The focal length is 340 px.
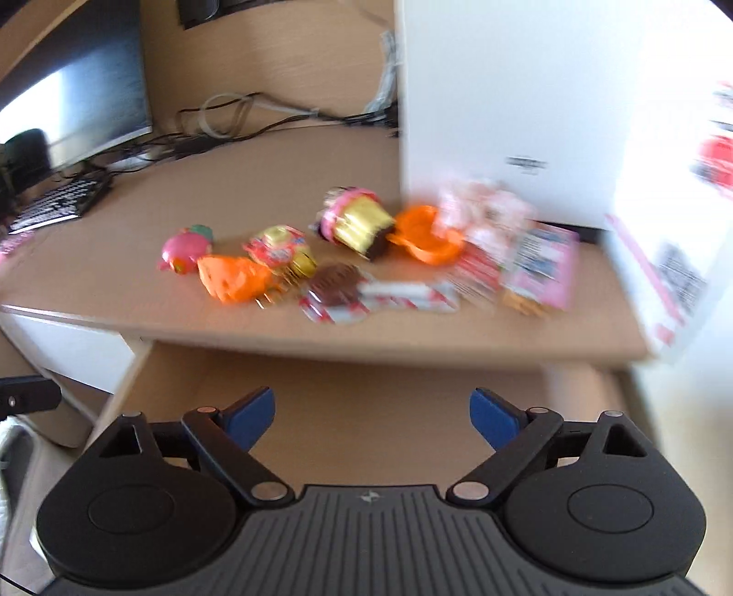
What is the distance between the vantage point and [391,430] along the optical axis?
0.30m

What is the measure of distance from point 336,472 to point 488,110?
13.02 inches

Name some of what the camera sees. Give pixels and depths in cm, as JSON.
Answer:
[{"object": "open drawer", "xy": [389, 413], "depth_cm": 31.1}]

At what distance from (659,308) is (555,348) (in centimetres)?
9.9

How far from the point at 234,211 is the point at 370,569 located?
40.6 centimetres

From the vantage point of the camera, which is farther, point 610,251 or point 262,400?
point 610,251

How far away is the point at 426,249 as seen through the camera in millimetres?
256

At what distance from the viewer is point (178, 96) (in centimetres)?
57.4

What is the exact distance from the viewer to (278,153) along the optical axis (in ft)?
1.70

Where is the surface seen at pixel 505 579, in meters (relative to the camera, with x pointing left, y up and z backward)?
(-0.020, -0.038, -0.035)

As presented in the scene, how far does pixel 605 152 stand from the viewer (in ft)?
0.75

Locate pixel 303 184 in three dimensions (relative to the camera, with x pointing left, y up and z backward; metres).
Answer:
(0.085, 0.167, -0.406)

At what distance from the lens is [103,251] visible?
1.159 feet

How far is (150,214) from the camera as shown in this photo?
40.8cm

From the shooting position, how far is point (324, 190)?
1.274ft

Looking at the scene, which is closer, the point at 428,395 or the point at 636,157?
the point at 636,157

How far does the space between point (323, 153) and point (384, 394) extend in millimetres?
383

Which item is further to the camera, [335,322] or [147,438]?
[335,322]
